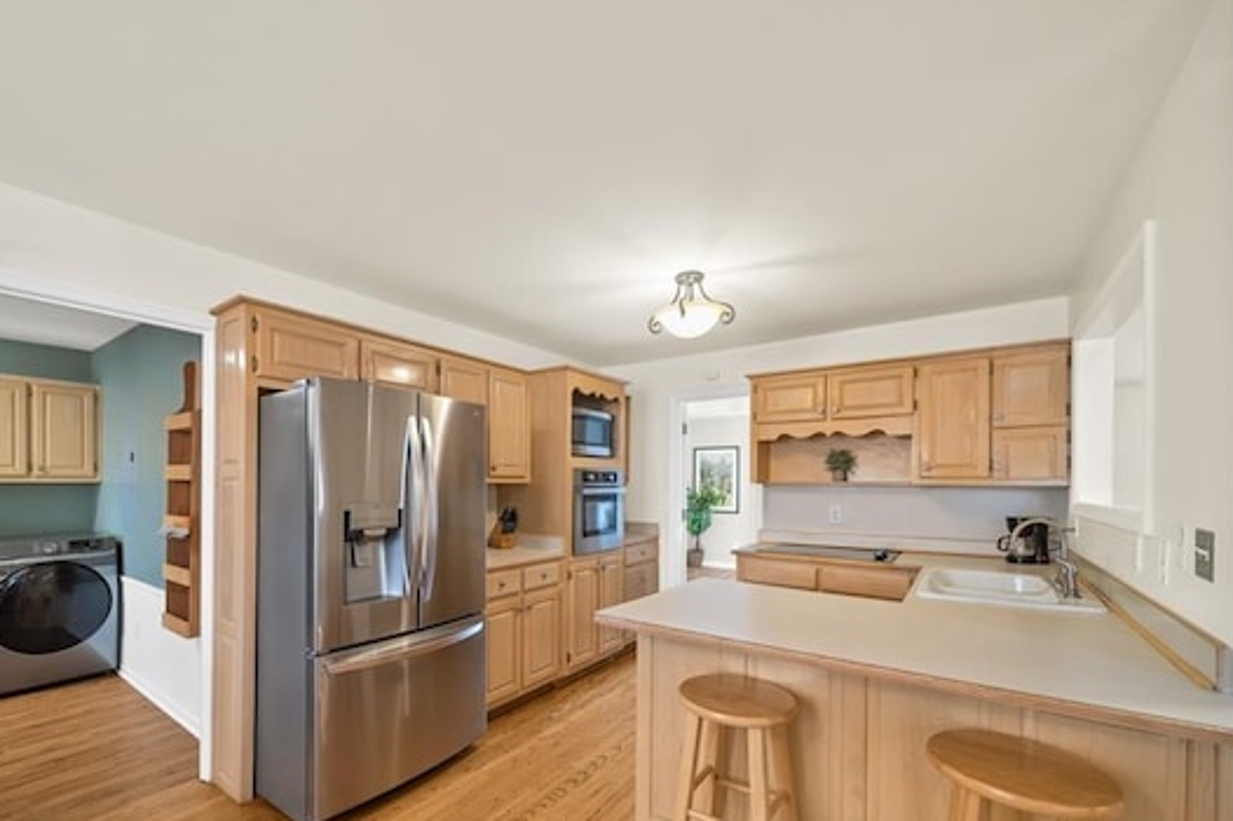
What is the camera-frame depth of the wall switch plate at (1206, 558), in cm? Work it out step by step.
Edge pixels: (1204, 528), (1204, 581)
True span parallel to the image plane: about 12.2 cm
Apparent span = 581 - 528 = 53 px
Focal length: about 550 px
Distance from the camera = focal length * true span / apparent span = 550 * 12.2 / 53 = 126.6 cm
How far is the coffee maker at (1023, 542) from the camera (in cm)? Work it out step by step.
Edge pixels: (996, 541), (1050, 541)
True span parallel to the image plane: about 30.6 cm
Apparent span = 1050 - 996 = 54 px
Distance from the camera = focal length * true span / apparent span = 550 * 30.6 / 54 = 311.7 cm
